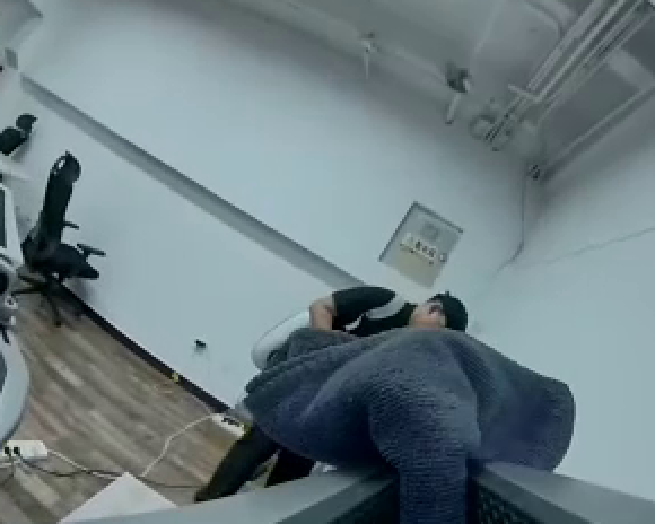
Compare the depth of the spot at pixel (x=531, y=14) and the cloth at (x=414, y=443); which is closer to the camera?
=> the cloth at (x=414, y=443)
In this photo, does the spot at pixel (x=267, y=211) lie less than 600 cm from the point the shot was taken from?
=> yes
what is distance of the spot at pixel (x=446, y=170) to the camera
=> 265 cm
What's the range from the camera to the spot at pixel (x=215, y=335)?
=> 282 cm
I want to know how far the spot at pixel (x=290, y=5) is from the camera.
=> 256 cm
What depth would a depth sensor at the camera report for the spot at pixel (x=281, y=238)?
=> 283 cm
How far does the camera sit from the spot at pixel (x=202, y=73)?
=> 303 cm
